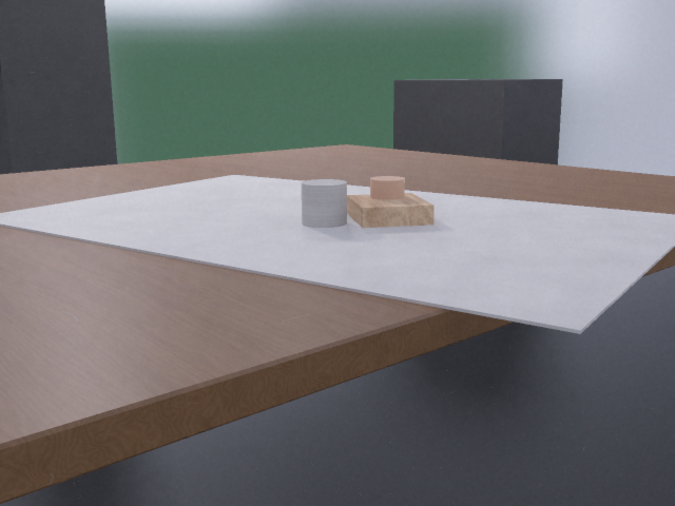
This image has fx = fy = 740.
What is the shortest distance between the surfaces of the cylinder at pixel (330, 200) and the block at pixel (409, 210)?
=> ~1.0cm
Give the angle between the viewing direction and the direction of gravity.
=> ~76 degrees
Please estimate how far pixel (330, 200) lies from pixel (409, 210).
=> ~8.1cm
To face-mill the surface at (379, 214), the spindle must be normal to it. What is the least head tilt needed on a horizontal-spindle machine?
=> ~0 degrees
